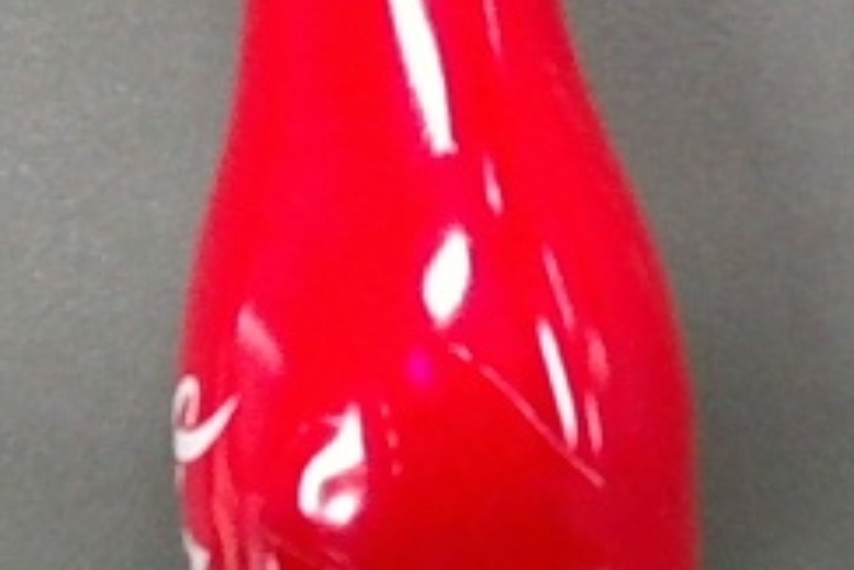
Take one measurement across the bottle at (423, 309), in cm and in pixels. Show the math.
True size: about 4.5 cm
Edge pixels: (186, 319), (665, 299)
Apparent size = sqrt((665 - 186)^2 + (319 - 299)^2) = 479 px
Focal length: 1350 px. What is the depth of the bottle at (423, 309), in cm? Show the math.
Distance from the camera = focal length * true size / apparent size = 1350 * 4.5 / 479 = 12.7 cm
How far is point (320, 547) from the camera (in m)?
0.118
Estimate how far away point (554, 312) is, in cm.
12.0
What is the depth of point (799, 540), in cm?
16.7
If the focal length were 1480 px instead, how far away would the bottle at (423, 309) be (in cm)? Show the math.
Distance from the camera = focal length * true size / apparent size = 1480 * 4.5 / 479 = 13.9 cm
